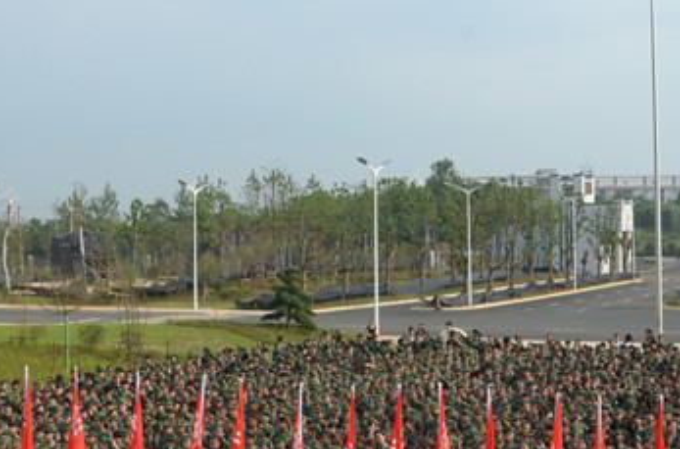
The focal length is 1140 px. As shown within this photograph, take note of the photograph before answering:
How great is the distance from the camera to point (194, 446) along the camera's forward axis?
12.2 metres

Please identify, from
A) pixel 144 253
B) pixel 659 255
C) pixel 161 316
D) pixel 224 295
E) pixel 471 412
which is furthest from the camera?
pixel 144 253

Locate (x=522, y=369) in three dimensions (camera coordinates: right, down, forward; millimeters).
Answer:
(3582, 2850, 22216)

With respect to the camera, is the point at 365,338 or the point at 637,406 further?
the point at 365,338

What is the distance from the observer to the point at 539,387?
19.8 meters

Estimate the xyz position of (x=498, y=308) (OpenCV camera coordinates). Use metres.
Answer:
(7.95, 4.22, 56.59)

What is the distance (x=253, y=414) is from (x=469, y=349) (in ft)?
28.8

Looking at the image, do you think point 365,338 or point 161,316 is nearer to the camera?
point 365,338

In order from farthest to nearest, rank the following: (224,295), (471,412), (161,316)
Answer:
1. (224,295)
2. (161,316)
3. (471,412)

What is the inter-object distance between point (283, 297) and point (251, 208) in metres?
39.2

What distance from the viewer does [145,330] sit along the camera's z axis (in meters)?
37.9

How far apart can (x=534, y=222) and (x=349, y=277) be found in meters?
15.5

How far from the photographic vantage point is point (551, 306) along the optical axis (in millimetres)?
57156

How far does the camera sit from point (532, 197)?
7112 cm

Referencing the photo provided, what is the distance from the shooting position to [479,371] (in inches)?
896

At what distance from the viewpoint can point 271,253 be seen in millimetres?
70379

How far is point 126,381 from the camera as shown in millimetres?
21473

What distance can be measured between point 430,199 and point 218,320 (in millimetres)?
34584

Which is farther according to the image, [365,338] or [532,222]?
[532,222]

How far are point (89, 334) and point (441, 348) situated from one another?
11599 mm

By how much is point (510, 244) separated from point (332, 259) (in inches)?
458

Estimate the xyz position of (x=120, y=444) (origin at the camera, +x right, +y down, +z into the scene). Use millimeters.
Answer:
(-2904, 2913, 15198)

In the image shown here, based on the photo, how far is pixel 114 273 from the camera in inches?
2060
